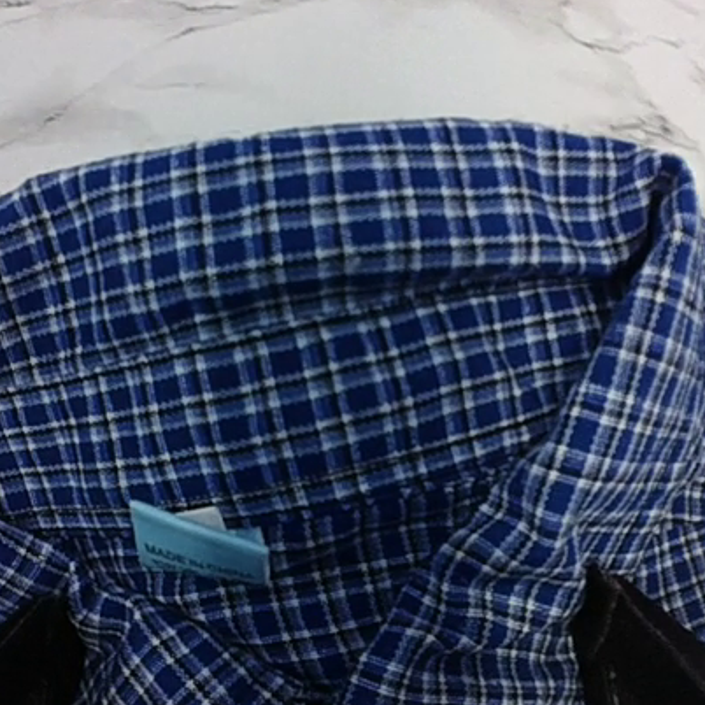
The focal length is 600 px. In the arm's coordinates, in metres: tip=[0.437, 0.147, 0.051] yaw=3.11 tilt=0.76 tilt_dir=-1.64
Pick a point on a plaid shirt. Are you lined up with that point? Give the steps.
Plaid shirt: at (458, 356)
Where the gripper would land if lowered vertically: (320, 620)
Error right in the image ≈ 0.024 m
Error up in the image ≈ 0.049 m
Image right, in the arm's axes = (cos(yaw), sin(yaw)) = (cos(3.11), sin(3.11)) = (-1.000, 0.032)
Image up, in the arm's axes = (-sin(yaw), cos(yaw)) = (-0.032, -1.000)
Move = error right · image right + error up · image up = 0.024 · (-1.000, 0.032) + 0.049 · (-0.032, -1.000) = (-0.026, -0.048) m
Target = tip + move = (0.437, 0.147) + (-0.026, -0.048) = (0.411, 0.099) m
Length of the move = √((-0.026)² + (-0.048)²) = 0.055 m
Lined up (within 0.02 m)? 0.055 ≥ 0.02, so no
